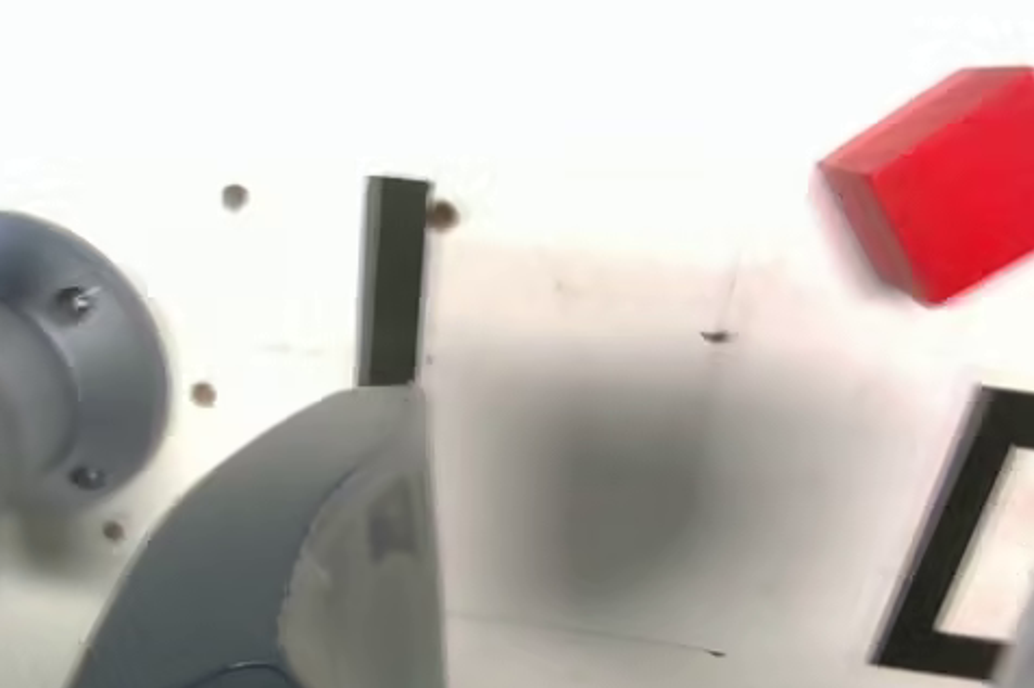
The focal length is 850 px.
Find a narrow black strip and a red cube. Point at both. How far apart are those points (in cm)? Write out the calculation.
Narrow black strip: pixel (394, 209), depth ≈ 25.5 cm
Red cube: pixel (963, 179), depth ≈ 19.9 cm
Offset in the image plane ≈ 13.7 cm
Depth offset = 25.5 - 19.9 = 5.6 cm
Straight-line distance = √(offset in the image plane² + depth offset²) = √(13.7² + 5.6²) = 14.8 cm
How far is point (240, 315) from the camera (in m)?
0.28
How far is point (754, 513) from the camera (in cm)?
28.3
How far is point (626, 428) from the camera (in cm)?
27.6
